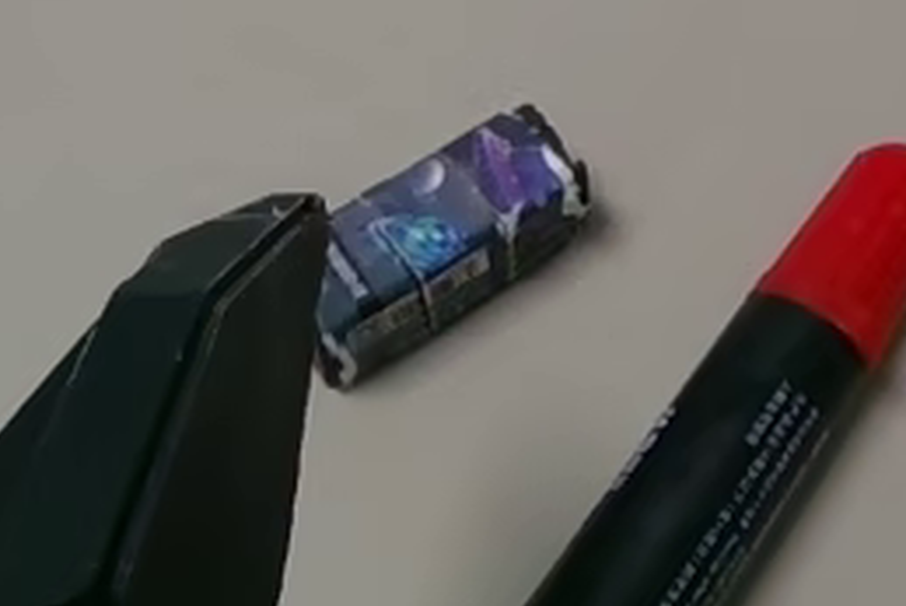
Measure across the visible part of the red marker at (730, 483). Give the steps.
Physical size ≈ 1.7 cm
Edge pixels: (655, 429), (777, 517)
Apparent size = √((777 − 655)² + (517 − 429)²) = 150 px
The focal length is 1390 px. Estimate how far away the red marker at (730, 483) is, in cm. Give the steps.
Distance = focal length × physical size / apparent size = 1390 × 1.7 / 150 = 15.8 cm
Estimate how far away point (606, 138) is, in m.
0.20
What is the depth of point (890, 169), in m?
0.18
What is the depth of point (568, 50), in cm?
20.3
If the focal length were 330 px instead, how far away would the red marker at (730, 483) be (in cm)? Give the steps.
Distance = focal length × physical size / apparent size = 330 × 1.7 / 150 = 3.7 cm
